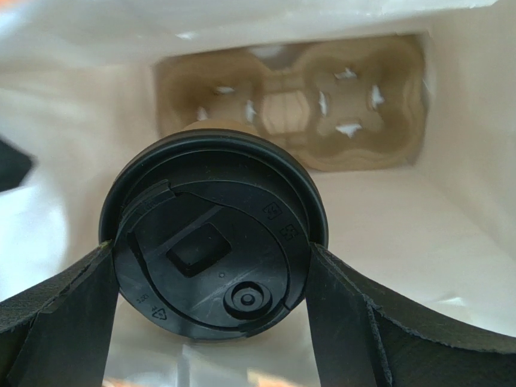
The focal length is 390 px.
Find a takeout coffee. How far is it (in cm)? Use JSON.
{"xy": [212, 233], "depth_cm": 13.4}
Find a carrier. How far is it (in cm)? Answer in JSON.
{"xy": [291, 98], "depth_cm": 32.4}
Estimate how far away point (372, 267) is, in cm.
22.3
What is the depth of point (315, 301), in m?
0.132
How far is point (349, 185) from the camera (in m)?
0.320
